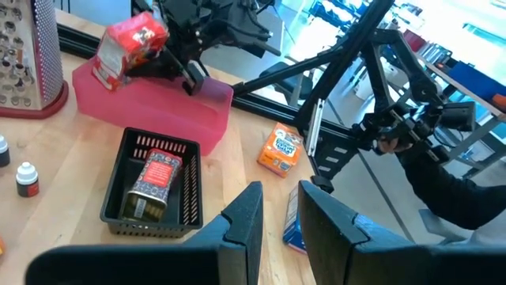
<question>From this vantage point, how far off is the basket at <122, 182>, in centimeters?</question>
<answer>34.2 centimeters</answer>
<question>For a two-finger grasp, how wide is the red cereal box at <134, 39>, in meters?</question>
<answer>0.067 meters</answer>
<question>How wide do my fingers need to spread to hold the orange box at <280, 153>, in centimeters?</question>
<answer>7.1 centimeters</answer>
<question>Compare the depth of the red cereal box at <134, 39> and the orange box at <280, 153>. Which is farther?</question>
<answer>the orange box</answer>
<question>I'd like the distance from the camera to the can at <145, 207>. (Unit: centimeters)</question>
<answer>30.3 centimeters</answer>
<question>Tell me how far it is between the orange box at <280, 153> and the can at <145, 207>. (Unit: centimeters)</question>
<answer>28.6 centimeters</answer>
